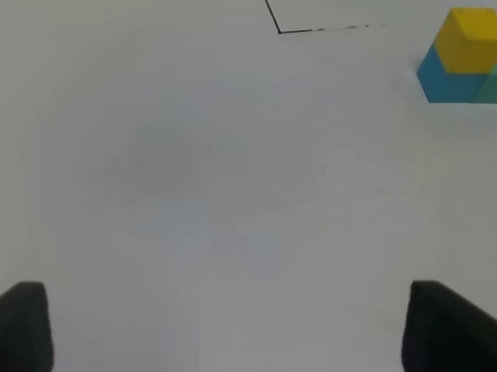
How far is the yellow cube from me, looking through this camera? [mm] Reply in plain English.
The yellow cube sits about 445 mm away.
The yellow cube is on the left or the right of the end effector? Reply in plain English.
Looks like right.
